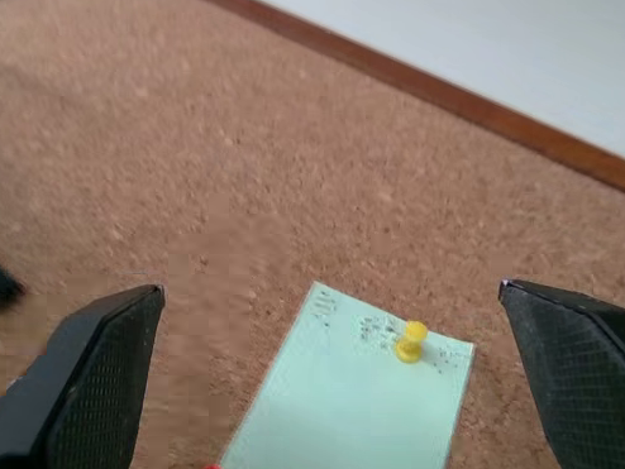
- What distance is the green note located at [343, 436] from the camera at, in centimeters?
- 12.7 cm or so.
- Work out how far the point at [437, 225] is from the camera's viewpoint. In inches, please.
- Its depth is about 7.0 in.
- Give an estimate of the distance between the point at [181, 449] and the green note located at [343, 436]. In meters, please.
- Around 0.041 m, point to point.
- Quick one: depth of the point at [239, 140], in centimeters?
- Its depth is about 20.1 cm.
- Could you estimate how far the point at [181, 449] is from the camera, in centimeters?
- About 12.2 cm from the camera.
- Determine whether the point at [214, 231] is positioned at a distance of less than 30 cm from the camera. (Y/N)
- Y
